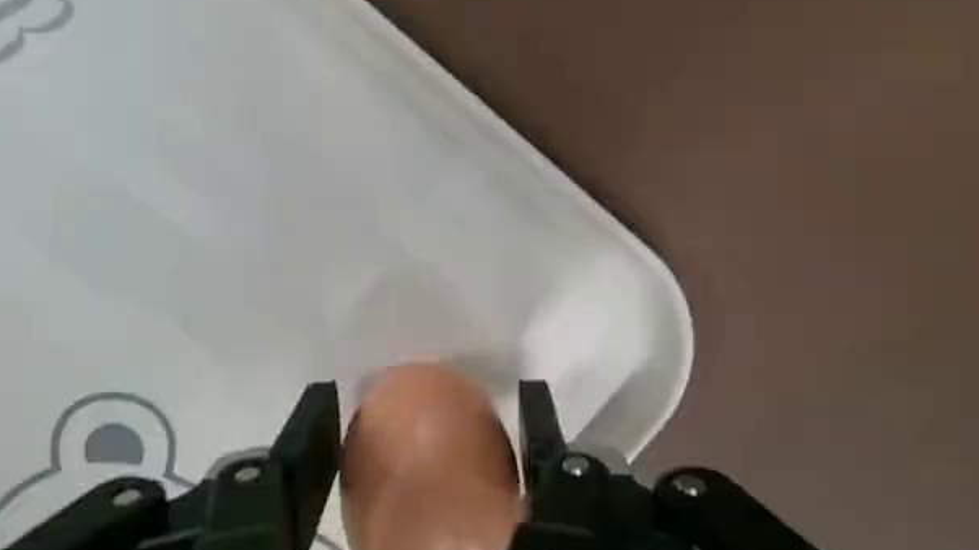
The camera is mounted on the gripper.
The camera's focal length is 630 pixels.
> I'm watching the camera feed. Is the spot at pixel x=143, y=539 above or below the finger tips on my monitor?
Below.
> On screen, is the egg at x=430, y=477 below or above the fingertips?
Below.
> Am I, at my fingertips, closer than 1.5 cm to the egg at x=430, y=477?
No.
